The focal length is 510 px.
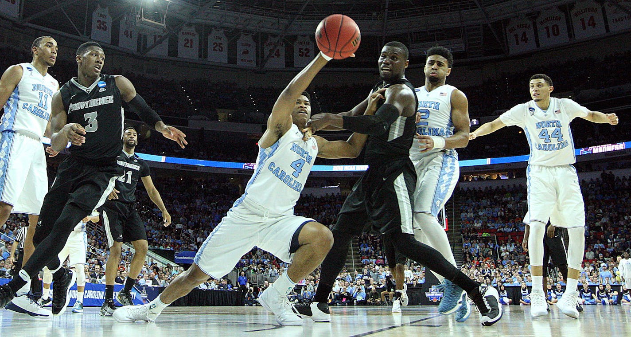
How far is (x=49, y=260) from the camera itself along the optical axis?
396 centimetres

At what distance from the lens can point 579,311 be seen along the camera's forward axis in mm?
6852

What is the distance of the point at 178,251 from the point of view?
879 inches

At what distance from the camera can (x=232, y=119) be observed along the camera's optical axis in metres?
29.6

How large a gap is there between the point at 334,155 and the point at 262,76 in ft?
89.9

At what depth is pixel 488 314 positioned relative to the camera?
3670 mm

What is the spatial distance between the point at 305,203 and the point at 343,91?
720cm

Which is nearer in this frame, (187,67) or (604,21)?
(604,21)

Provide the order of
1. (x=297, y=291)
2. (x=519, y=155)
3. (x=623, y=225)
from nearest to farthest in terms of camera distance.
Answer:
(x=297, y=291)
(x=623, y=225)
(x=519, y=155)

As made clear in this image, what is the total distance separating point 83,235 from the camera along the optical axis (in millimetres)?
7270

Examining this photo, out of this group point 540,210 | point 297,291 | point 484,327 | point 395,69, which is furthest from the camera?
point 297,291

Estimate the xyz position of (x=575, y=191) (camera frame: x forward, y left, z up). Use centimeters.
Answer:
(526, -267, -23)

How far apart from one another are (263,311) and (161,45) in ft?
70.5

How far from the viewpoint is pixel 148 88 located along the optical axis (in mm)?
27734

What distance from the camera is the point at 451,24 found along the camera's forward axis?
988 inches

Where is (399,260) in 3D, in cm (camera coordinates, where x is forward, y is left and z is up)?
(686, -112, -123)

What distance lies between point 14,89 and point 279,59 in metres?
23.5

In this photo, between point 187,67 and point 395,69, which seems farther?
point 187,67

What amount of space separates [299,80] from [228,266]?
147 cm

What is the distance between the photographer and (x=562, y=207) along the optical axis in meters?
5.25

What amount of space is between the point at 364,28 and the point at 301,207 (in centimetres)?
996

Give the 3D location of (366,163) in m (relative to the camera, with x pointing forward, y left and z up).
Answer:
(4.21, -0.42, 0.04)

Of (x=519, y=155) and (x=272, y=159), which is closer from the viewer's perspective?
(x=272, y=159)
